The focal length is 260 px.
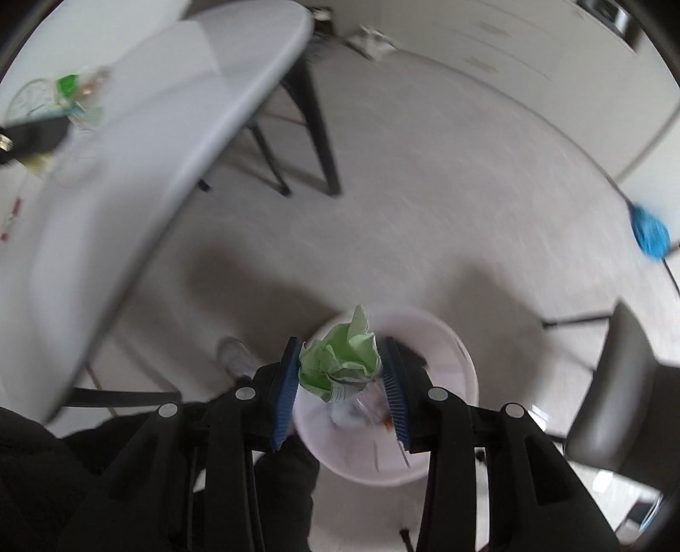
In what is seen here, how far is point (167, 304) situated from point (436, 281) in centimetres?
106.2

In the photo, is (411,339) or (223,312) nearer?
(411,339)

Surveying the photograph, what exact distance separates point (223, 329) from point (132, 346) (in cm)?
53.1

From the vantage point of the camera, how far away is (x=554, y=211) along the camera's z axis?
90.6 centimetres

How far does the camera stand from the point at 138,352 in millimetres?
874

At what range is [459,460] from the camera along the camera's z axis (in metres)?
0.05

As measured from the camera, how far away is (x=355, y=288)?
0.88m

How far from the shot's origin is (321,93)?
1199mm

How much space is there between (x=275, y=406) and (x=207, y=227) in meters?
1.11

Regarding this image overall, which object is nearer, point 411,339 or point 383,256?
point 411,339

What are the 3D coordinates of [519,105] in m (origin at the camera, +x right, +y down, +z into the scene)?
(1.163, -1.129, 1.103)

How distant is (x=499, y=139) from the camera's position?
1031 mm

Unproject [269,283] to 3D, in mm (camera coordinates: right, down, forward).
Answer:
(-248, 11, 912)

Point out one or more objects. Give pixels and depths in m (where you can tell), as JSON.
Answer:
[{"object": "crumpled green paper", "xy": [340, 361], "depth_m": 0.101}, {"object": "open white trash bin", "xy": [459, 365], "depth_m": 0.322}, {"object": "white table", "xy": [148, 148], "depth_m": 0.191}, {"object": "dark chair", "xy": [624, 382]}]

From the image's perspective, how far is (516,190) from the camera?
0.95 meters

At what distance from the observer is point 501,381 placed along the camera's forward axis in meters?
0.75

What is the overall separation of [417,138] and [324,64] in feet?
3.08

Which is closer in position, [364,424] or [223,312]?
[364,424]
